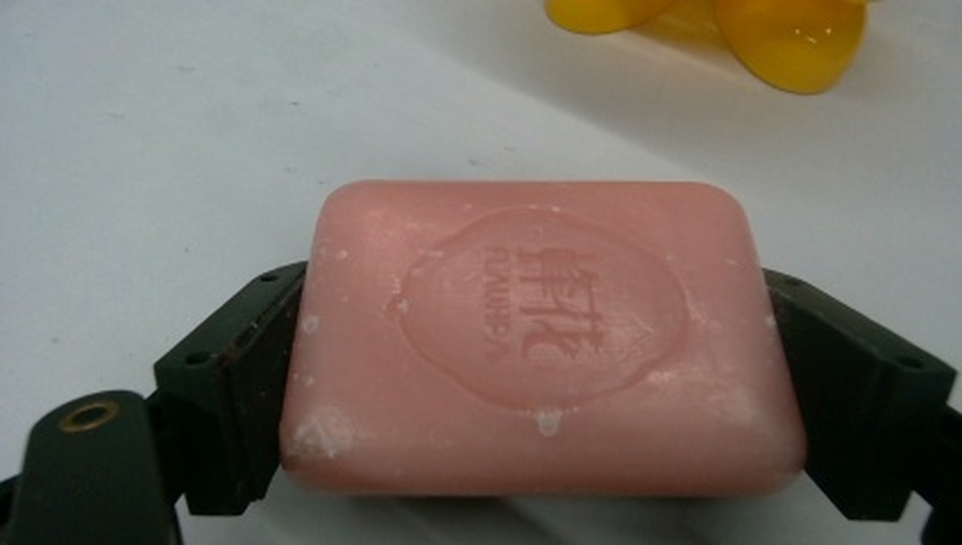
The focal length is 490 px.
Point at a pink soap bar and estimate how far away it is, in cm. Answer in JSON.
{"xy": [538, 348], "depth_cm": 7.0}
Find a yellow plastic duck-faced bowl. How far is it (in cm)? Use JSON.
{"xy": [792, 39], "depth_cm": 12.9}
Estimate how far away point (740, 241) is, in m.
0.080
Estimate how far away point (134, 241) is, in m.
0.114
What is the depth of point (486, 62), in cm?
14.1
